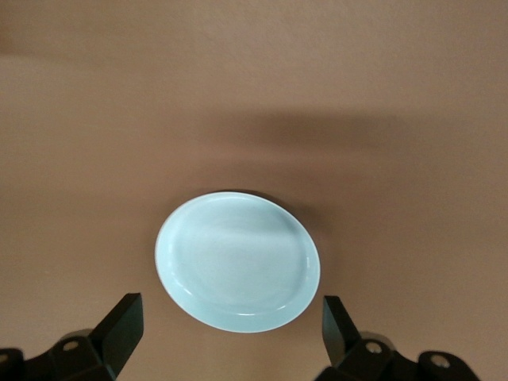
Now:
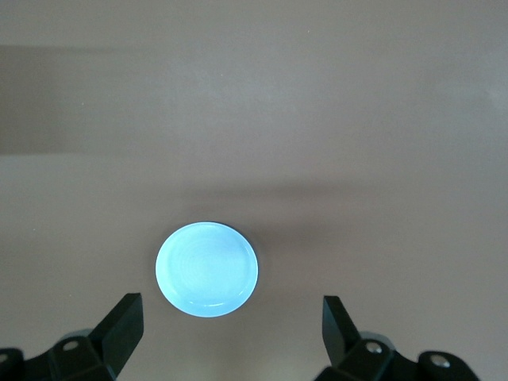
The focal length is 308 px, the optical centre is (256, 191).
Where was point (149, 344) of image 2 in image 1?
[154, 346]
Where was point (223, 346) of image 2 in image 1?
[254, 364]
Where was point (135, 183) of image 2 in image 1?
[122, 116]
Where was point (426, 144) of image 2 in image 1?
out of view
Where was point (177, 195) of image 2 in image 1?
[191, 141]
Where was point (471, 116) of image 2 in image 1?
out of view
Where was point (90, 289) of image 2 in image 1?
[71, 268]
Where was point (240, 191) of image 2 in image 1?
[302, 141]
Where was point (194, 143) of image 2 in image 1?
[222, 43]
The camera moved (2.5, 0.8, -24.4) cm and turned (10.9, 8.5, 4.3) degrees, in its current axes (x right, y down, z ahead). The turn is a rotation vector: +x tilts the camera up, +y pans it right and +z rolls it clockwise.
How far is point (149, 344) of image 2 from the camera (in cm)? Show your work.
Match in image 1: (154, 346)
Lens distortion: small
Without the rotation = (154, 346) rotated by (-10.9, -8.5, -4.3) degrees = (99, 454)
Shift in y = 454 - 344 = 110 px
Pixels from centre = 454 - 191 = 263 px
Depth = (focal length · move down - pixels from centre · move ahead) / shift = (308 · 0.8 - 263 · (-24.4)) / 110 = (246.4 - (-6417.2)) / 110 = 6663.6 / 110 = 60.6 cm
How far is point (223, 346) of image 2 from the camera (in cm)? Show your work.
Match in image 1: (254, 364)
Lens distortion: small
Without the rotation = (254, 364) rotated by (-10.9, -8.5, -4.3) degrees = (222, 455)
Shift in y = 455 - 346 = 109 px
Pixels from centre = 455 - 191 = 264 px
Depth = (focal length · move down - pixels from centre · move ahead) / shift = (308 · 0.8 - 264 · (-24.4)) / 109 = (246.4 - (-6441.6)) / 109 = 6688 / 109 = 61.4 cm
